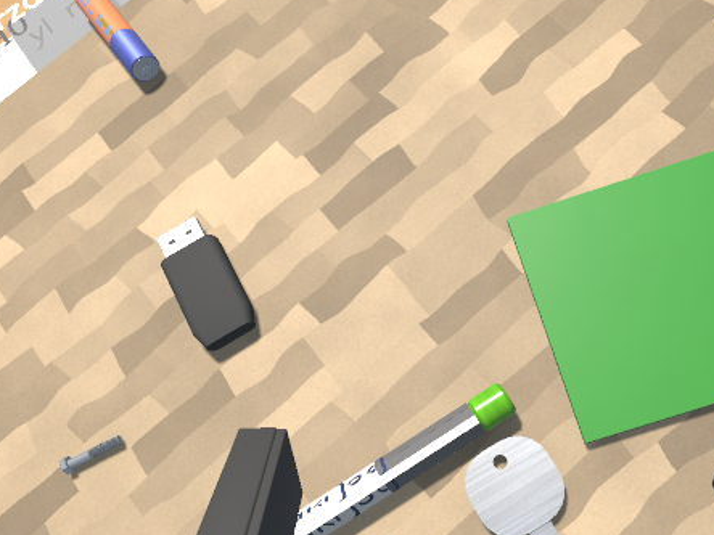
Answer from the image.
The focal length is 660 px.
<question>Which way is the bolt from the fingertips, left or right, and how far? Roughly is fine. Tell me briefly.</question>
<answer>For the bolt: 5 inches left.</answer>
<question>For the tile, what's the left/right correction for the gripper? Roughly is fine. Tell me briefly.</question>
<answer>Something like 2 inches right.</answer>
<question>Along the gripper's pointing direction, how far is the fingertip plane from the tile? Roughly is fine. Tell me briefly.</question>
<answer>Approximately 2 inches.</answer>
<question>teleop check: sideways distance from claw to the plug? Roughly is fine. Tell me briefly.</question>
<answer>Maybe 3 inches left.</answer>
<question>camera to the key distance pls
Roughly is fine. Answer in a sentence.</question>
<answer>It's 7 inches away.</answer>
